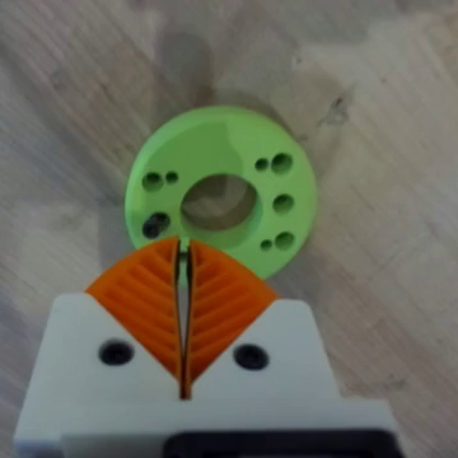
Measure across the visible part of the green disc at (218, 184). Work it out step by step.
Physical size ≈ 8.6 cm
Edges: (133, 164), (314, 207)
Size in the image = √((314 - 133)² + (207 - 164)²) = 186 px
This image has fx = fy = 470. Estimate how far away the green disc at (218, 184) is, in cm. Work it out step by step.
Depth = focal length · physical size / size in the image = 470 · 8.6 / 186 = 21.7 cm
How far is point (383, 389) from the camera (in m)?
0.288
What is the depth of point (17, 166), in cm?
22.1
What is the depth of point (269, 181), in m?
0.210
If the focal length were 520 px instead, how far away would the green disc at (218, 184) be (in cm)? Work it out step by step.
Depth = focal length · physical size / size in the image = 520 · 8.6 / 186 = 24.0 cm
